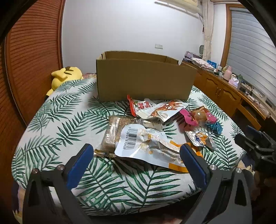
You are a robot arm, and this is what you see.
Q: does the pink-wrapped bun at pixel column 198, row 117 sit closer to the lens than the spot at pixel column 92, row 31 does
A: Yes.
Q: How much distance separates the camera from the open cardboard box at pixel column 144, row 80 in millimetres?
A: 275
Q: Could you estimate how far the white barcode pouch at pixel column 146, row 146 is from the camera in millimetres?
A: 151
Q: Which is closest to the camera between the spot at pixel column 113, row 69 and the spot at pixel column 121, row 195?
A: spot at pixel column 121, row 195
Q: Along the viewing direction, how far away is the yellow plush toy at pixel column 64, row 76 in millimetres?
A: 720
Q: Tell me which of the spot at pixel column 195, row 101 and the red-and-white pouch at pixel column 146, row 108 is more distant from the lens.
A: spot at pixel column 195, row 101
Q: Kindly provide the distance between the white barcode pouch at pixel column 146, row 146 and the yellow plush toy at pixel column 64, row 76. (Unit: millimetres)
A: 941
